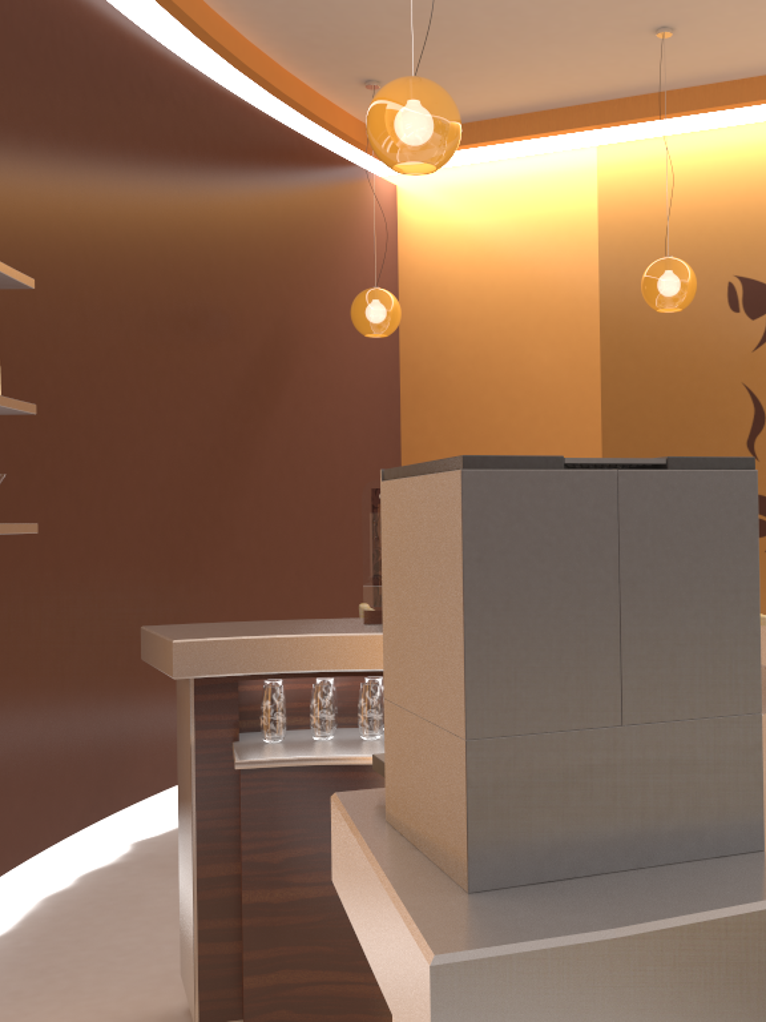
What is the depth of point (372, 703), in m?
3.187
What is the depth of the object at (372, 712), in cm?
310.7
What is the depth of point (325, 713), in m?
3.076
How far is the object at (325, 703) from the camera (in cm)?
322.3
